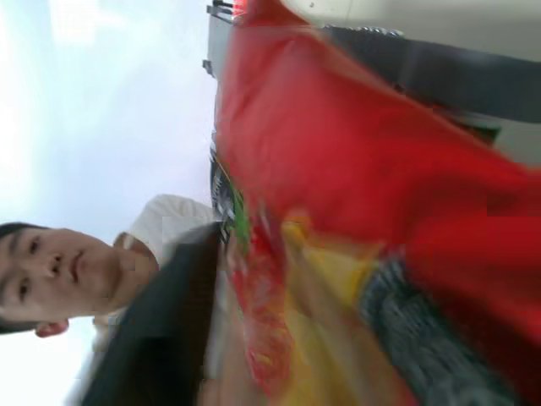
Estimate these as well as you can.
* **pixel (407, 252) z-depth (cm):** 6.4
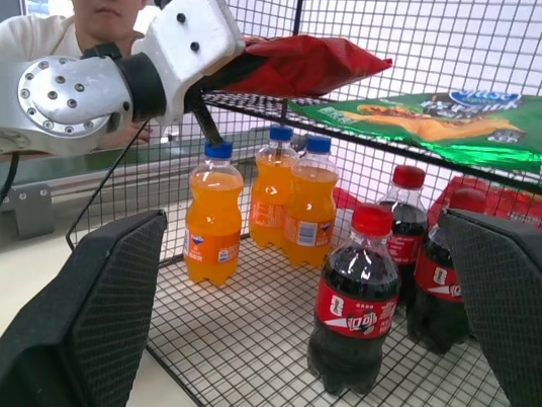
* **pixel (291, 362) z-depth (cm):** 35.5
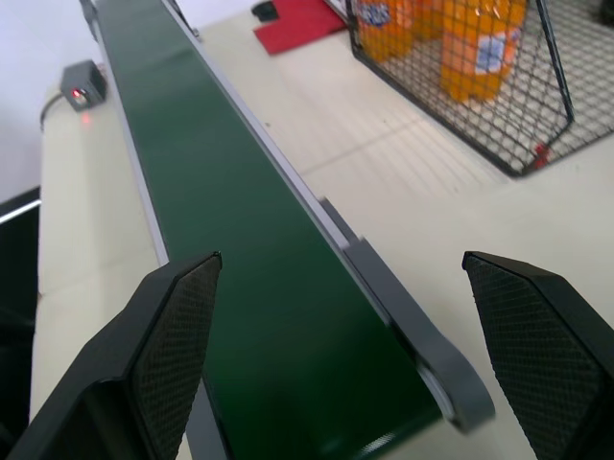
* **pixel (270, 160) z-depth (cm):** 22.4
